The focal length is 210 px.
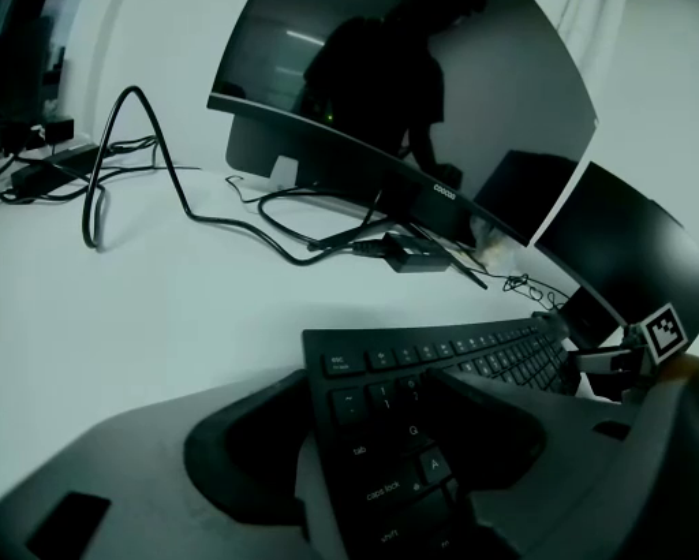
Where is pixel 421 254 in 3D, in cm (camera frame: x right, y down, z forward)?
(9.3, -3.3, 25.4)

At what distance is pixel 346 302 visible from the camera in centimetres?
17.6

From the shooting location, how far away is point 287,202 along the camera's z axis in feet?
0.933

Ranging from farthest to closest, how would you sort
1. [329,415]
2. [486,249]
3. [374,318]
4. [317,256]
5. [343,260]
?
[486,249] → [343,260] → [317,256] → [374,318] → [329,415]

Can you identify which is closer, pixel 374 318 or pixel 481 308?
pixel 374 318

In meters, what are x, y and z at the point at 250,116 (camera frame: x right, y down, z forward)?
(-0.102, -0.162, 0.164)

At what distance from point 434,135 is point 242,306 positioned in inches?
10.84

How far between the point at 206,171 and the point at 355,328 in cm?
33.9

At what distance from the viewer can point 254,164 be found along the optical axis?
275 mm

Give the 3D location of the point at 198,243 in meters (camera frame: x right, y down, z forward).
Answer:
(-0.131, -0.030, 0.157)

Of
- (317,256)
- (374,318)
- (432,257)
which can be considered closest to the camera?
(374,318)

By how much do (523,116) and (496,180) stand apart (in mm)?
113

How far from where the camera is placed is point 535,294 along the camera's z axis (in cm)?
51.4

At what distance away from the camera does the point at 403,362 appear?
0.330 ft

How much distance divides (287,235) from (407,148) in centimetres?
17.6

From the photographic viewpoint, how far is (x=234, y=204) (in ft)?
0.750

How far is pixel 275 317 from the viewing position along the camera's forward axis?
0.136 meters

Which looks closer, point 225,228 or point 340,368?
point 340,368

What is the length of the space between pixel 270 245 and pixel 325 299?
72 millimetres

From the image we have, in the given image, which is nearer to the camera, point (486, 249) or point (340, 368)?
point (340, 368)

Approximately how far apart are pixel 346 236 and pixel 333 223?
0.057m

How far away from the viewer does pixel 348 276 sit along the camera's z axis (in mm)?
206

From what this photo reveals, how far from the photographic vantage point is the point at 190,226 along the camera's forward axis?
169mm
